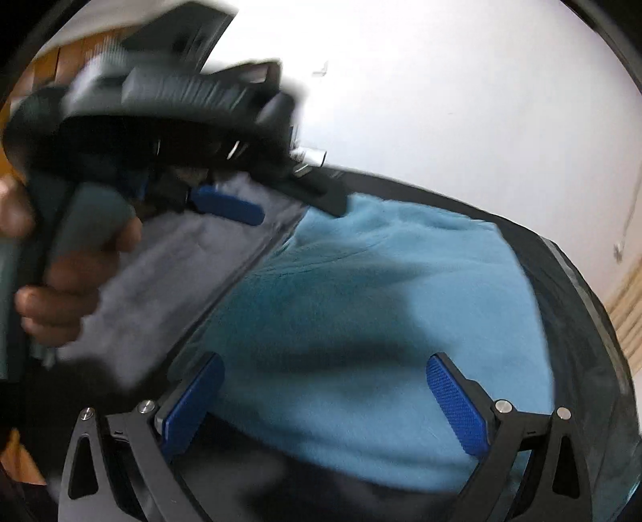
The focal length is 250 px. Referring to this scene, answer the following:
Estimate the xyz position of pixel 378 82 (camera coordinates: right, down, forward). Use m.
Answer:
(0.211, -0.808, 0.760)

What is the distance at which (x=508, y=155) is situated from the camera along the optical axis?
0.66m

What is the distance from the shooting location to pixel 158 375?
0.13 m

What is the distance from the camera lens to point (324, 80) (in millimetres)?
849

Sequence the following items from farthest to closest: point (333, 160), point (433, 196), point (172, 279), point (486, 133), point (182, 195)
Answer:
point (333, 160)
point (486, 133)
point (433, 196)
point (172, 279)
point (182, 195)

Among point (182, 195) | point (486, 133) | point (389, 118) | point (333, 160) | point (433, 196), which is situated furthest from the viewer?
point (333, 160)

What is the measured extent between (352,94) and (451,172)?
532 millimetres

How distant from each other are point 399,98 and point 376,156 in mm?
286

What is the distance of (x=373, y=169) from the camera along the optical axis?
0.99 meters

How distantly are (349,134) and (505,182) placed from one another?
2.268 ft

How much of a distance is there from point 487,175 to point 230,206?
1.00 meters

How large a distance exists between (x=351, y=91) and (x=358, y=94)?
35 mm

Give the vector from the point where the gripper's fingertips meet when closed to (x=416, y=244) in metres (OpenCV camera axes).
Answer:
(0.082, -0.069, 0.089)

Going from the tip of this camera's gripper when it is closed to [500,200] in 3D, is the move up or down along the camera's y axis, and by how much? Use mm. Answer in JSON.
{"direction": "up", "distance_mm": 354}

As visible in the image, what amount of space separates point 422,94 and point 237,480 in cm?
111.5

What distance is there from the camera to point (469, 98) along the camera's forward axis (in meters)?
0.63

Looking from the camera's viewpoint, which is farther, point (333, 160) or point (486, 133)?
point (333, 160)

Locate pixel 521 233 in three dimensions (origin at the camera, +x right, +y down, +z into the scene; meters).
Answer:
(0.486, -0.116, 0.468)

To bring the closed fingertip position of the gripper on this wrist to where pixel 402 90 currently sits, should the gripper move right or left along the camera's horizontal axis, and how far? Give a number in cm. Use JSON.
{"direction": "right", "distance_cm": 30.0}

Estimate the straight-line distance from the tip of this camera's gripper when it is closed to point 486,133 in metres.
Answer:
1.00

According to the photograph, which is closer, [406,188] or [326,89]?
[406,188]

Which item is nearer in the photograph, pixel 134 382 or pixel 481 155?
pixel 134 382

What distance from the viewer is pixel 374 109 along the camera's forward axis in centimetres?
83.9

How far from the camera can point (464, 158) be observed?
2.530ft

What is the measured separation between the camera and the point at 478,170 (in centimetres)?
76.7

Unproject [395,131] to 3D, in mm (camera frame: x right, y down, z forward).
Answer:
(280, -608, 854)

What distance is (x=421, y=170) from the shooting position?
0.89 meters
